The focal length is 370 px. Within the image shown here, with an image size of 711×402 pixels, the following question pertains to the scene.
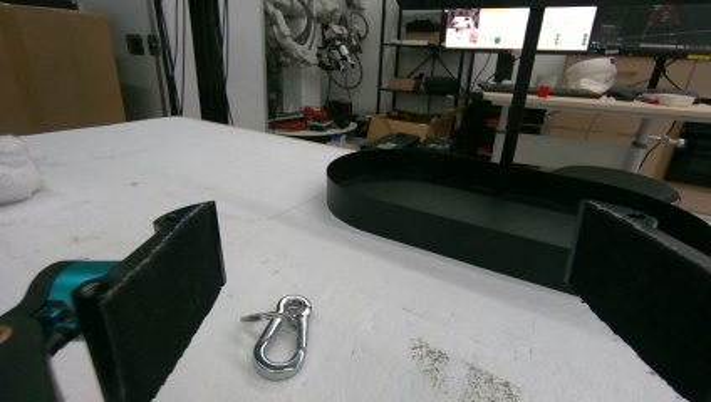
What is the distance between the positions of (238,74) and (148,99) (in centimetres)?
56.4

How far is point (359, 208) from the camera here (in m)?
0.283

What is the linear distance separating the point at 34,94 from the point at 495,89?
192.3 centimetres

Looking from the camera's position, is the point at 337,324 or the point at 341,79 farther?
the point at 341,79

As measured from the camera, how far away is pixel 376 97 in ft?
11.403

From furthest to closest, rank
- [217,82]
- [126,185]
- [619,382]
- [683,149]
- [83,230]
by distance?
[683,149]
[217,82]
[126,185]
[83,230]
[619,382]

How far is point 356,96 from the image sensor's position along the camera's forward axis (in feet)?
11.922

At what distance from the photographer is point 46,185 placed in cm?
34.9

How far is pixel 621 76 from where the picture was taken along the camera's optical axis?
5.320 ft

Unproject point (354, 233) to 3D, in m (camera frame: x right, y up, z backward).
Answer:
(-0.001, -0.026, -0.283)

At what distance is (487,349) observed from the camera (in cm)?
17.8

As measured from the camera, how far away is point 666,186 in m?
0.994

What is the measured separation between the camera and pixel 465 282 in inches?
9.02

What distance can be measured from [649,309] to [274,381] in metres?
0.139

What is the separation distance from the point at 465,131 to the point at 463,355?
9.146 feet

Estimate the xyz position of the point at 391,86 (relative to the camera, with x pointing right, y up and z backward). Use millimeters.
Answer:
(310, 986, -3153)

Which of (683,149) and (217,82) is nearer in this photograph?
(217,82)
